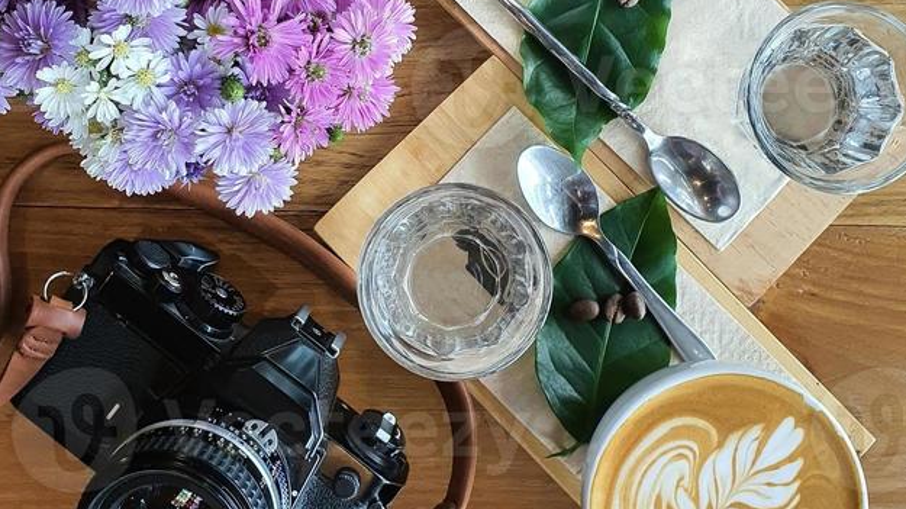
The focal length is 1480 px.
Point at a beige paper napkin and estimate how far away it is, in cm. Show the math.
Pixel: (522, 374)
Endpoints: (467, 154), (789, 380)
Size in pixels = sqrt((789 - 467)**2 + (380 - 154)**2) = 393 px
Physical size ~ 15.1 cm
Depth = focal length * physical size / size in pixels = 1480 * 15.1 / 393 = 56.9 cm
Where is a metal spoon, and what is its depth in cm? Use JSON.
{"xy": [666, 154], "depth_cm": 56.9}
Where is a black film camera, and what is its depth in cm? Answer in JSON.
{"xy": [208, 444], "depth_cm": 49.7}
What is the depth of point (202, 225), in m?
0.590
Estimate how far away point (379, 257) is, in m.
0.563
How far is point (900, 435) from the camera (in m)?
0.581
